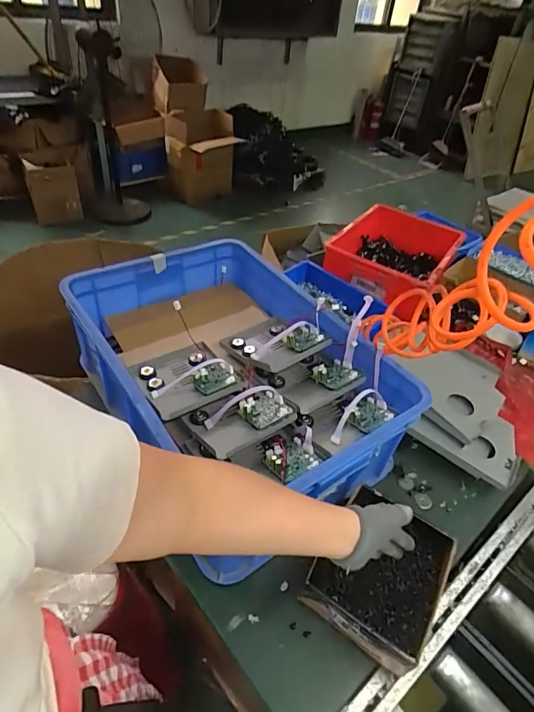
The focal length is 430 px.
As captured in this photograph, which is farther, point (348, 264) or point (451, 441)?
point (348, 264)

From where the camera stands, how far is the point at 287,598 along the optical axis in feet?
2.038

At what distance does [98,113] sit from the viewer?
2354 mm

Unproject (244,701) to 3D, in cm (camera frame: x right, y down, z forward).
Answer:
(-5.4, 83.3, 103.3)

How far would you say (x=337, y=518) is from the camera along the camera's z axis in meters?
0.468

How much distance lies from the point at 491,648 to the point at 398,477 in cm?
73.0

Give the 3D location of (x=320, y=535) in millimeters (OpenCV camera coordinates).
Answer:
(55, 185, 442)

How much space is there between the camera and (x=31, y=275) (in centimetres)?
135.7

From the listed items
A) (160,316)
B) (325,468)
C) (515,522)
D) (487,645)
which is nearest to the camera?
(325,468)

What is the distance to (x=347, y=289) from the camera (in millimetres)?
1172

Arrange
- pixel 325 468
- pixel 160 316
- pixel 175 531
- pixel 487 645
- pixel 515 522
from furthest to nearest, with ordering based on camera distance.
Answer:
pixel 487 645 > pixel 160 316 > pixel 515 522 > pixel 325 468 > pixel 175 531

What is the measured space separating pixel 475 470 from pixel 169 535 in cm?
65.8

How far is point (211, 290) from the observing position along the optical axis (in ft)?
3.319

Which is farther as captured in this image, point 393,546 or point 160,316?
point 160,316

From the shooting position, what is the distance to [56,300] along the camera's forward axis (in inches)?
54.90

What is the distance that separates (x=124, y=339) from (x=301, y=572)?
0.549 metres

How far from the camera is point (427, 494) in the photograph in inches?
30.61

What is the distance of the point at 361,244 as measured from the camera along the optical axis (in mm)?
1329

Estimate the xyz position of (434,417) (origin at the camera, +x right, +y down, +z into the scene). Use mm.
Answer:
(314, 116, 804)

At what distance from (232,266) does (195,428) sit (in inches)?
18.14

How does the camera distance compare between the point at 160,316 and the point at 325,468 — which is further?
the point at 160,316

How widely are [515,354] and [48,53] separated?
2.537 meters

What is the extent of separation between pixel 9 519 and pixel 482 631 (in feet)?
4.545
